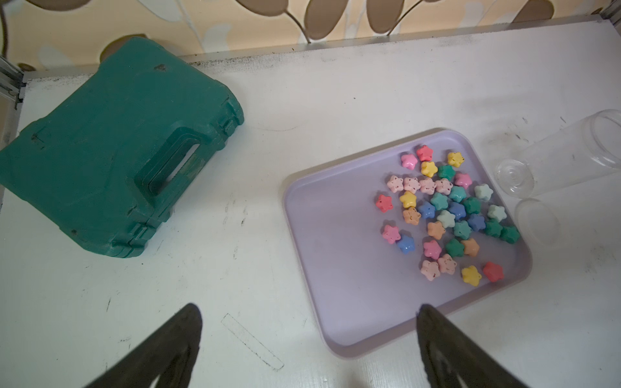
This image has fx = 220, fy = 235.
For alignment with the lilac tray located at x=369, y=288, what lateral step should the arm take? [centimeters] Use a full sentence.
Laterally, the lilac tray located at x=369, y=288 lies away from the gripper tips by 7.8 cm to the right.
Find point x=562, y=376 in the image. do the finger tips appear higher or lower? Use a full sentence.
The finger tips are higher in the image.
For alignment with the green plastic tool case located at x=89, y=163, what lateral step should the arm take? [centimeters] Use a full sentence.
Laterally, the green plastic tool case located at x=89, y=163 lies away from the gripper tips by 26.0 cm to the left.
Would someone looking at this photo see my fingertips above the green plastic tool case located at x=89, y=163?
No.
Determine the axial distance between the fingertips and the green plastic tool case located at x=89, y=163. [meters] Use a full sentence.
The green plastic tool case located at x=89, y=163 lies ahead of the gripper tips, along the gripper axis, by 0.180 m.
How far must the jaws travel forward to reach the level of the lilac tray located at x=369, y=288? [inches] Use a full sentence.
Projected onto the approach axis, the distance from the fingertips to the lilac tray located at x=369, y=288 comes to 5.4 in.
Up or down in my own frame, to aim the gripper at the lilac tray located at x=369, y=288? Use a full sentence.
In gripper coordinates, the vertical direction toward the lilac tray located at x=369, y=288 is down.
